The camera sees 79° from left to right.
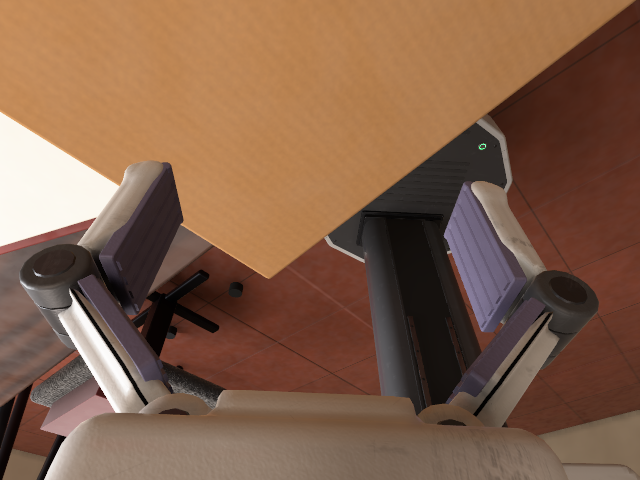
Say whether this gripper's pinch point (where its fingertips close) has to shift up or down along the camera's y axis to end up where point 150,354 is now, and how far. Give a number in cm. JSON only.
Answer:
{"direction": "down", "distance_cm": 3.7}

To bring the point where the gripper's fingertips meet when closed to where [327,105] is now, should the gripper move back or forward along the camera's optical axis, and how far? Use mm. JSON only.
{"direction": "forward", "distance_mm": 173}

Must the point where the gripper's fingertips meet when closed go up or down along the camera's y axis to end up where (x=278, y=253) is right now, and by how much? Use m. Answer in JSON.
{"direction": "down", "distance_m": 0.028}

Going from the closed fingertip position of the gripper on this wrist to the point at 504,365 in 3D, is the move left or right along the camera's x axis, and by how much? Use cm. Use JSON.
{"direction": "right", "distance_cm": 3.9}

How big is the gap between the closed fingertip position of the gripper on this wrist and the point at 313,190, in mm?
226

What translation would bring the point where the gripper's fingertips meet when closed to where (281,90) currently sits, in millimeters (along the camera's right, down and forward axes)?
(-29, -101, 161)

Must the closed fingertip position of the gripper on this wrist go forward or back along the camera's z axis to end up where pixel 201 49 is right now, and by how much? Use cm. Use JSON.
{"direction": "forward", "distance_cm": 13.5}

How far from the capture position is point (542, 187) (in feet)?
4.474

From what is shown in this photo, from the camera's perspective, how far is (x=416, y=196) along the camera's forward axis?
106.9 cm

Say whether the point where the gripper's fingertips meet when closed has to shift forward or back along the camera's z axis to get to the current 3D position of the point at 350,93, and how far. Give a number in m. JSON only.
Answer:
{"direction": "forward", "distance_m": 0.169}

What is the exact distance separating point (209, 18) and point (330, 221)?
20.1 cm

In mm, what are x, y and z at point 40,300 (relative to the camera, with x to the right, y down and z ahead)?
(-63, 14, 87)

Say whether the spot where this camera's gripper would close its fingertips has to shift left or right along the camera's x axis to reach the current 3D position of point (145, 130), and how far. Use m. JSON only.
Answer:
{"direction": "left", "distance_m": 0.136}

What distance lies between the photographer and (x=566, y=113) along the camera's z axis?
1.175 m

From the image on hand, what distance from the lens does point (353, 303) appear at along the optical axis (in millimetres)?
1815

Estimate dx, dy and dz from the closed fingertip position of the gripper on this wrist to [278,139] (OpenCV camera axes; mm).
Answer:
(-34, -70, 186)

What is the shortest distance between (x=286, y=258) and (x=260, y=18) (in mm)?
226

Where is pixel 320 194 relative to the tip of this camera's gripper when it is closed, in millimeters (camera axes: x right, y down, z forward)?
(1, -29, 228)

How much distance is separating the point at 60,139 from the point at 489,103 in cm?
34.8

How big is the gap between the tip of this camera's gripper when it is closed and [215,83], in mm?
198
